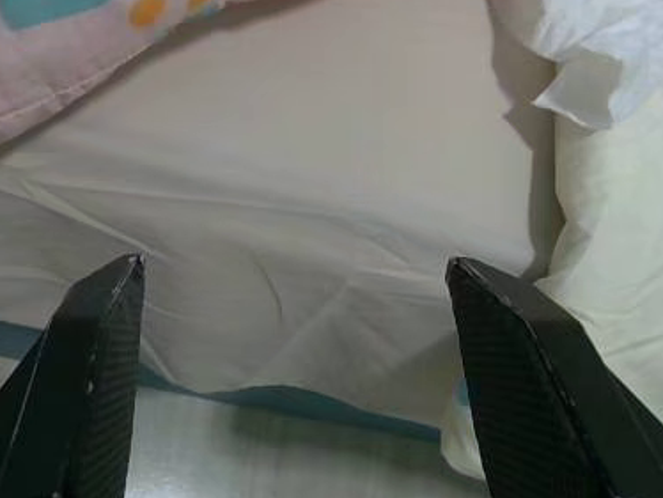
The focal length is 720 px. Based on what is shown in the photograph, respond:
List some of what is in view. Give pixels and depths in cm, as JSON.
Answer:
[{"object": "crumpled tissue", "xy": [594, 7], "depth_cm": 39.1}]

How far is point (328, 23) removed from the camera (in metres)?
0.382

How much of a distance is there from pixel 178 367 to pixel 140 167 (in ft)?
0.644

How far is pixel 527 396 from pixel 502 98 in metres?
0.348

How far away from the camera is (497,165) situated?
0.397 metres

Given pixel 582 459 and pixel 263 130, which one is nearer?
pixel 582 459

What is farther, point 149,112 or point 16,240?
point 16,240

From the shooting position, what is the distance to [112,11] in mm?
257

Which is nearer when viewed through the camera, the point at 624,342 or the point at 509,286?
the point at 509,286

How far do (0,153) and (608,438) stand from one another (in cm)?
30.3

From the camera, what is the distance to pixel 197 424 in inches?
28.92

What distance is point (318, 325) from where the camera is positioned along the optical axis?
0.421 meters

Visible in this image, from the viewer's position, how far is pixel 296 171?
0.351m

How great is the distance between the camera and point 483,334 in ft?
0.349

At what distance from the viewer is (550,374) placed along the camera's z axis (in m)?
0.084

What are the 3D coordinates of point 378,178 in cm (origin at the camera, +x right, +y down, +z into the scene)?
(2.5, -3.7, 36.6)

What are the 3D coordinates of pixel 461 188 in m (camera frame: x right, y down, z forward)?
(0.070, -0.033, 0.384)

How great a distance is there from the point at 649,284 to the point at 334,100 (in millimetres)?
187
